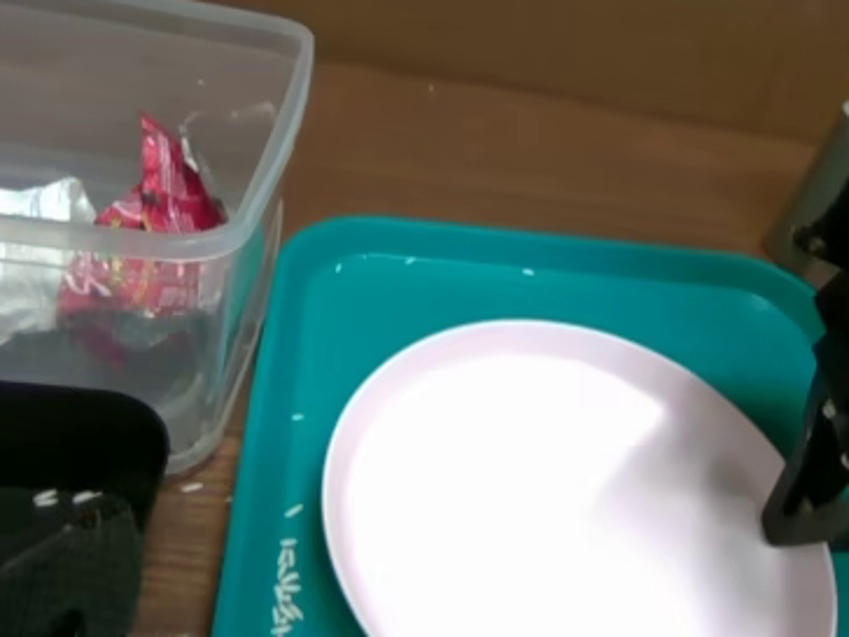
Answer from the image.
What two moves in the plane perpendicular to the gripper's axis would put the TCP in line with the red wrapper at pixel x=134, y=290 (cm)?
11.1 to the left; 3.3 down

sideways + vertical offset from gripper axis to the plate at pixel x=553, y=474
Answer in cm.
1.9 to the right; 13.2 down

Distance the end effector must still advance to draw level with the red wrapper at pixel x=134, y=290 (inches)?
5.1

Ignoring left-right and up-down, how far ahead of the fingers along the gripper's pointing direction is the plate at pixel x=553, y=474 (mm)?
163

